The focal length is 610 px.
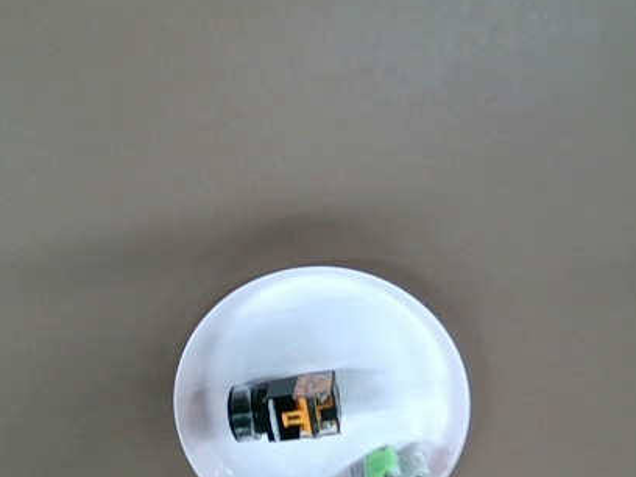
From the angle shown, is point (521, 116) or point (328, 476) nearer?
point (521, 116)

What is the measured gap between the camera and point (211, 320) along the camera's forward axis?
37.0 centimetres

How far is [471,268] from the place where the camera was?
37.0 cm

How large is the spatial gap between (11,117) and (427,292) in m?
0.272

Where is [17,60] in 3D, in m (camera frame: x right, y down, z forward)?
(-0.175, -0.104, 0.360)

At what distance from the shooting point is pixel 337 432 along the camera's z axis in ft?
1.168

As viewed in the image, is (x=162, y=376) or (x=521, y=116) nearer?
(x=521, y=116)

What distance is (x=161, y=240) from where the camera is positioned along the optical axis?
37.6cm

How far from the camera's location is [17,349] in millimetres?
392

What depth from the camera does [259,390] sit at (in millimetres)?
370

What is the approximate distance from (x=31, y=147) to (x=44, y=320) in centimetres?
10.9

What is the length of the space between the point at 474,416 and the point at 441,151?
17.3 centimetres

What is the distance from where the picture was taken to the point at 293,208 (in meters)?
0.369

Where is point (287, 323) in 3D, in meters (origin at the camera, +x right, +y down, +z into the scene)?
(-0.019, 0.054, 0.377)

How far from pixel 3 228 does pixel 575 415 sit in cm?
38.5

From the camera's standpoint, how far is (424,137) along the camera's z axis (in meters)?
0.358

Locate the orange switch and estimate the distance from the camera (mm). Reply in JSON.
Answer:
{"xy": [287, 409], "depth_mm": 356}

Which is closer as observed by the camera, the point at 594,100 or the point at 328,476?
the point at 594,100
